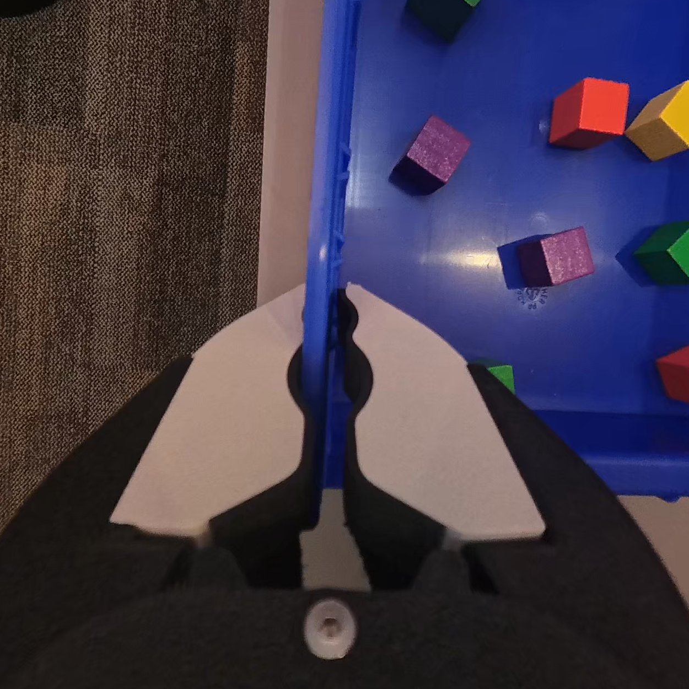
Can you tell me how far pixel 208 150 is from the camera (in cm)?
87.5

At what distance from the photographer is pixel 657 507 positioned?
23.0 cm

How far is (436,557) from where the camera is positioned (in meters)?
0.061

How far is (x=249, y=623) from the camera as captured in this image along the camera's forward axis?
0.167 ft

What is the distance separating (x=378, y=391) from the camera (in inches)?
3.46

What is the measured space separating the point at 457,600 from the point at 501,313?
0.167 meters

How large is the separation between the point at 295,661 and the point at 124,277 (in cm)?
96.1

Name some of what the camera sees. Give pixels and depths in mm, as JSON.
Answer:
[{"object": "blue bin", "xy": [550, 194], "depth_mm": 200}, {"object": "white tabletop", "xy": [298, 23], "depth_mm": 181}]

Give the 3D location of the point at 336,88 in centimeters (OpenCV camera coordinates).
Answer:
(-0.2, -5.7, 9.5)

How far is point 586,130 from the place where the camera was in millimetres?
178

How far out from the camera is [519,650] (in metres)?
0.050

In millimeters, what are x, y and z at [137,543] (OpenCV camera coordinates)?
(-29, 27, 62)

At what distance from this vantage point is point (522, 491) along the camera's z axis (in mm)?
71
